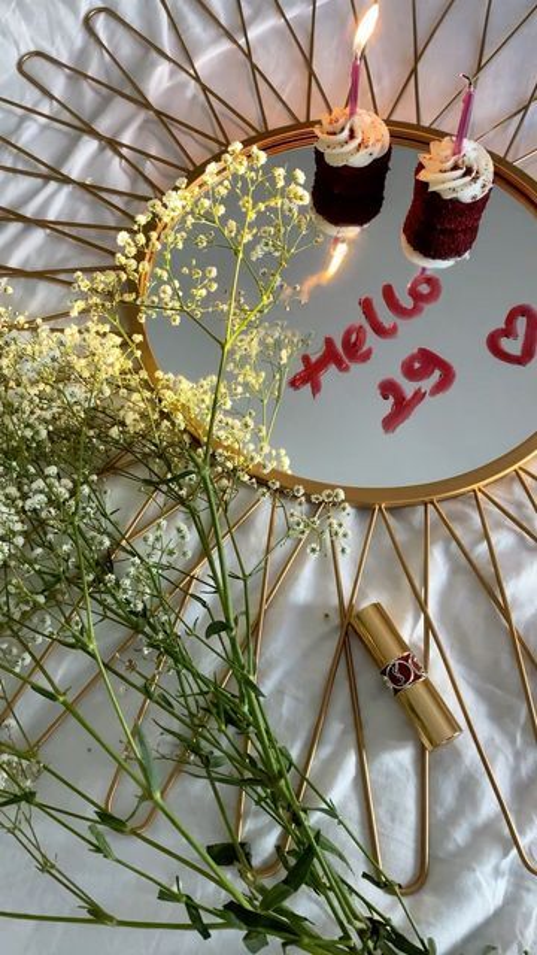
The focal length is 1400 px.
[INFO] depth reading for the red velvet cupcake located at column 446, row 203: 0.750 metres
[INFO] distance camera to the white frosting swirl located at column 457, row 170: 0.738 metres
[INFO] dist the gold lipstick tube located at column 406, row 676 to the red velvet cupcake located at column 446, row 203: 0.253 metres
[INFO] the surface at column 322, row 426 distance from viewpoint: 0.747 metres
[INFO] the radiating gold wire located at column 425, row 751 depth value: 0.692 metres
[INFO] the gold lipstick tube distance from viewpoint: 0.689 metres
